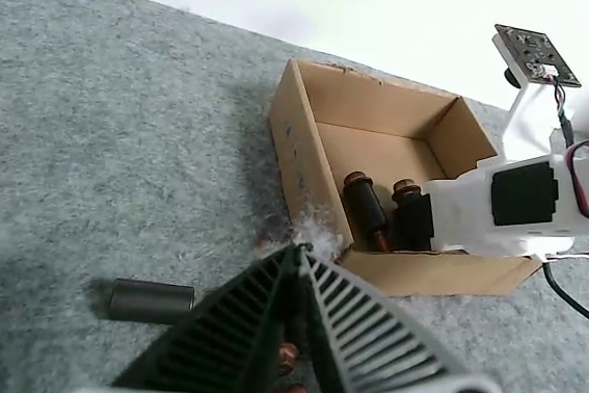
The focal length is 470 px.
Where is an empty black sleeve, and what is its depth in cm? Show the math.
Location: (151, 298)
Endpoints: (149, 322), (153, 282)
Size in the image = sqrt((153 - 149)^2 + (322 - 282)^2) = 40 px
Physical size ≈ 1.7 cm
Depth = focal length * physical size / size in the image = 470 * 1.7 / 40 = 20.0 cm
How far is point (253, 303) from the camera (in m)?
0.105
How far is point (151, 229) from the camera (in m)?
0.247
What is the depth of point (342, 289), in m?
0.107
